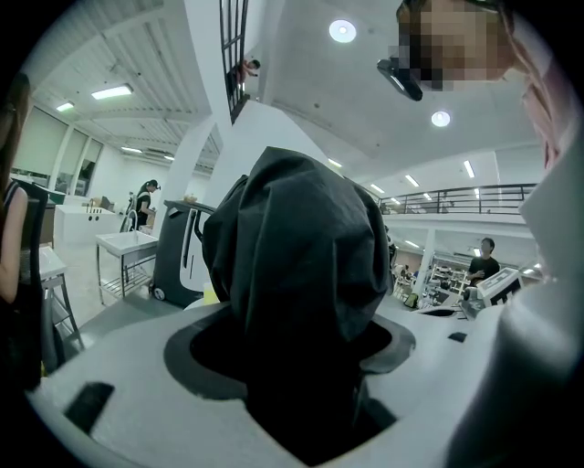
Prompt: How far does pixel [280, 115] sit from pixel [369, 115]?
A. 6.30m
B. 3.56m
Response: B

Prompt: what depth is pixel [305, 149] at
A. 2.80m
B. 1.73m
C. 0.66m
D. 1.07m
Response: A

Prompt: Checking: how far is pixel [338, 115] from my camera right now?
A. 4.24m
B. 7.15m
Response: A

Prompt: Camera-wise, pixel [369, 115] or pixel [411, 269], which is closer?
A. pixel [411, 269]
B. pixel [369, 115]
Response: B

Prompt: Give an estimate of the distance between pixel [248, 122] and pixel [301, 134].
A. 1.22m
B. 2.15m
Response: A

